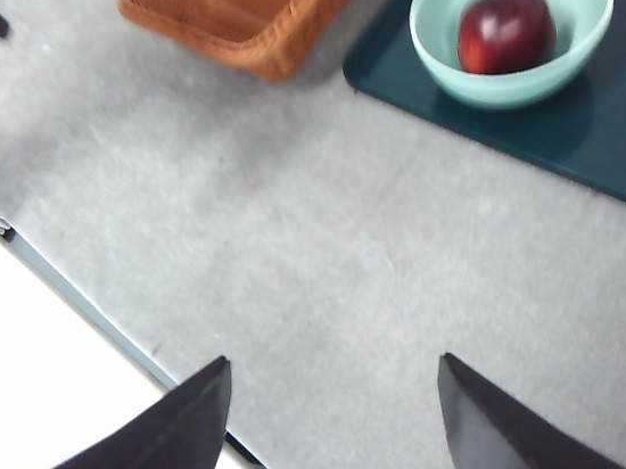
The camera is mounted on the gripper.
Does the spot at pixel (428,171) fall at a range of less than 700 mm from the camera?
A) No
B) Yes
B) Yes
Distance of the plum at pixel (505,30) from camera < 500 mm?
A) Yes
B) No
A) Yes
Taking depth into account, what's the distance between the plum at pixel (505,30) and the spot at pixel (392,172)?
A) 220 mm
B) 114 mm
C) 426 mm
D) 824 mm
B) 114 mm
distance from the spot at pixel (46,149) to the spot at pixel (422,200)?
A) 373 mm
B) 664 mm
A) 373 mm
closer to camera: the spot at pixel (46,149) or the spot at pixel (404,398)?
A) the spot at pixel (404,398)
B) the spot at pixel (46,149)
A) the spot at pixel (404,398)
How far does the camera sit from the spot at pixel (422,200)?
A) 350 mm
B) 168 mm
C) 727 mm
A) 350 mm
